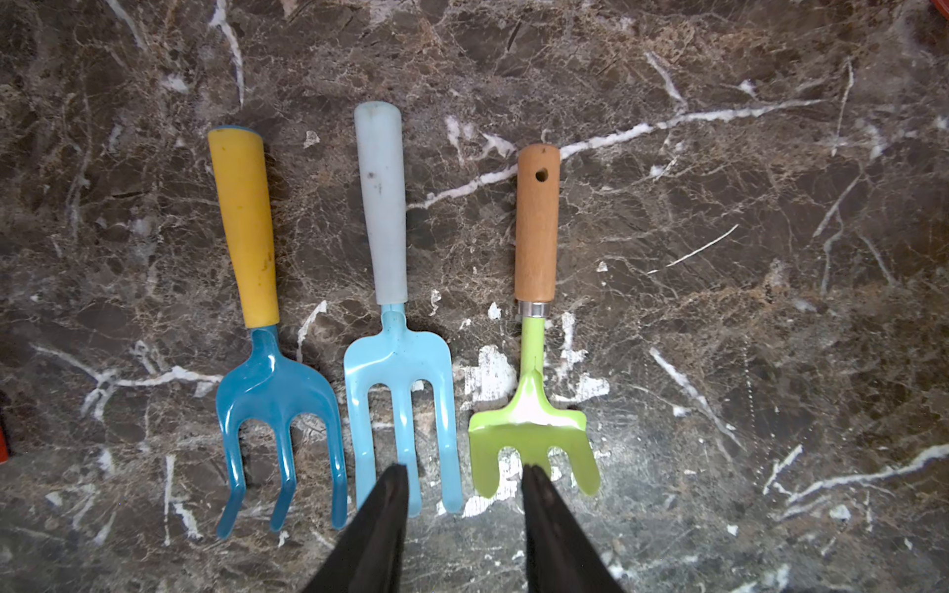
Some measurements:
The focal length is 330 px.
Does the light blue fork at (397, 357) sit on the left-hand side of the gripper in this picture? Answer yes or no.
=> yes
Robot, how far forward along the tool axis is the light blue fork at (397, 357) from your fingertips in metres? Round it.
=> Along the tool axis, the light blue fork at (397, 357) sits beyond the tool tip by 0.10 m.
